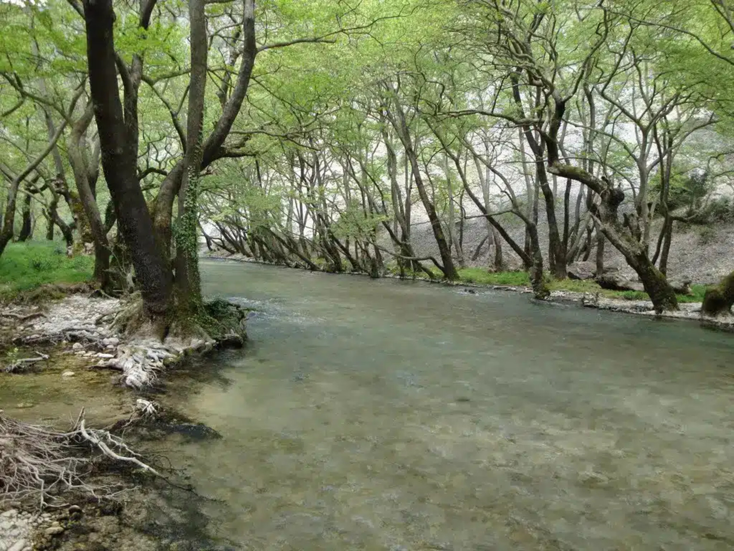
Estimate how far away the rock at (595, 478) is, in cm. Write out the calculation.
Endpoints: (579, 476), (608, 483)
Real size ≈ 30.5 cm
Size in the image = √((608 − 579)² + (483 − 476)²) = 30 px
Focal length ≈ 470 px
Depth = focal length × real size / size in the image = 470 × 30.5 / 30 = 477.8 cm
